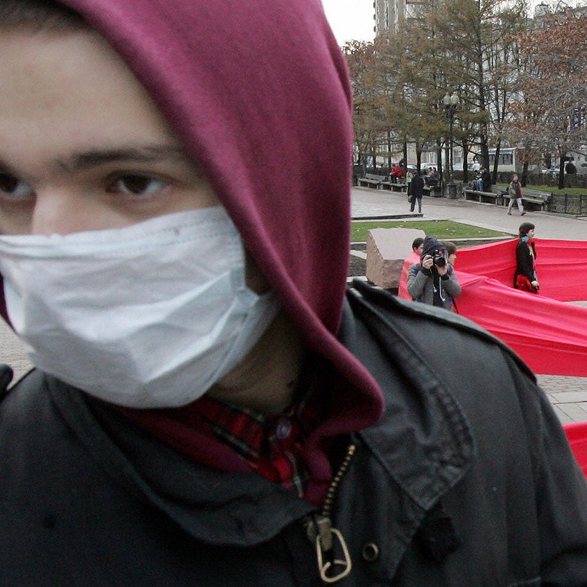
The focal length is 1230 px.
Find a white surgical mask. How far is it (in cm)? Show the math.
Pixel: (135, 306)
Edge pixels: (6, 296), (276, 314)
Size in pixels = √((276 − 6)² + (314 − 296)²) = 271 px
True size ≈ 13.8 cm
Depth = focal length × true size ÷ size in pixels = 1230 × 13.8 ÷ 271 = 62.6 cm
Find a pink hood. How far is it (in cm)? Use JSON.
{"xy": [181, 48], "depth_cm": 59.2}
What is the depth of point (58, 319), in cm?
62.0
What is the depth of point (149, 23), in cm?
58.4
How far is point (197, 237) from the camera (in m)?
0.632
